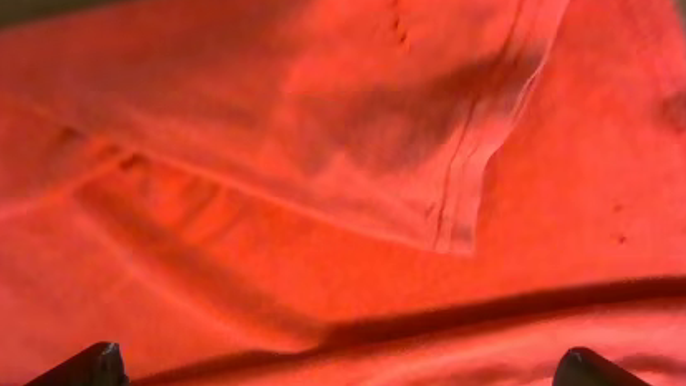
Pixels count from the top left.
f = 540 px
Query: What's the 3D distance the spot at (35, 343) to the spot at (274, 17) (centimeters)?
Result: 20.9 centimeters
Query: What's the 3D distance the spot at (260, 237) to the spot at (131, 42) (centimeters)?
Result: 10.2 centimeters
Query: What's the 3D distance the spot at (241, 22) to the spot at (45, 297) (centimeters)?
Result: 17.1 centimeters
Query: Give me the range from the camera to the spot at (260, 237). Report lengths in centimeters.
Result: 23.7 centimeters
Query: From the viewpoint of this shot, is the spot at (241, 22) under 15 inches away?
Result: yes
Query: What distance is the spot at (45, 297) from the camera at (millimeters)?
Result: 270 millimeters
